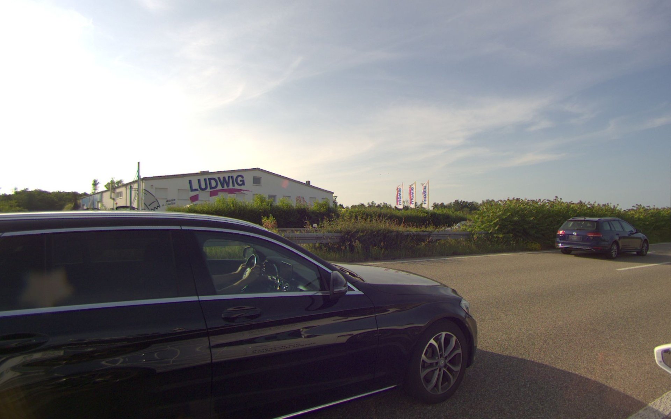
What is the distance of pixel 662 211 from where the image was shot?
24.5m

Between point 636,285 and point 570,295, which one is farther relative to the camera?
point 636,285

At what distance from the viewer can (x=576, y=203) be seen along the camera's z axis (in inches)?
734

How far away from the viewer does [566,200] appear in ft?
61.3

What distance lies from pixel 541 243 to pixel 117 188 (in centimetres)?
5703

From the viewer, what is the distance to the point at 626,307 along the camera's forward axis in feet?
18.5

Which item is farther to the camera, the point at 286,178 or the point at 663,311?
the point at 286,178

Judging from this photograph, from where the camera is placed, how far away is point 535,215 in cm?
1618

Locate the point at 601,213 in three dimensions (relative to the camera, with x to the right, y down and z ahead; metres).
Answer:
(15.03, 0.11, 19.60)

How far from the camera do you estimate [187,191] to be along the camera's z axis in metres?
44.6

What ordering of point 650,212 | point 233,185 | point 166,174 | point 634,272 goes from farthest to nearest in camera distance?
point 233,185
point 166,174
point 650,212
point 634,272

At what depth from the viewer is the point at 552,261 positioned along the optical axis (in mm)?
10760

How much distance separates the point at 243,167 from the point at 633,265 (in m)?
46.0

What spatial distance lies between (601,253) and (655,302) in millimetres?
8588

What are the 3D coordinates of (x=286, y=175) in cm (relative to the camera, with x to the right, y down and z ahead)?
(-816, -559, 5481)

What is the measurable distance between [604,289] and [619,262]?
5.26 m

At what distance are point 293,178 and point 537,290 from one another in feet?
166

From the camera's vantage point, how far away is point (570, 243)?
1120cm

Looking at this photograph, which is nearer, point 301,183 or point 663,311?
point 663,311

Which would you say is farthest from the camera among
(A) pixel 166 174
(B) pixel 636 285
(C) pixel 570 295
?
(A) pixel 166 174

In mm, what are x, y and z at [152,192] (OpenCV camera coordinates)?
(-22532, -2267, 41828)

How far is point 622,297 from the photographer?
6272 mm

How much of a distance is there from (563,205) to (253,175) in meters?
44.9
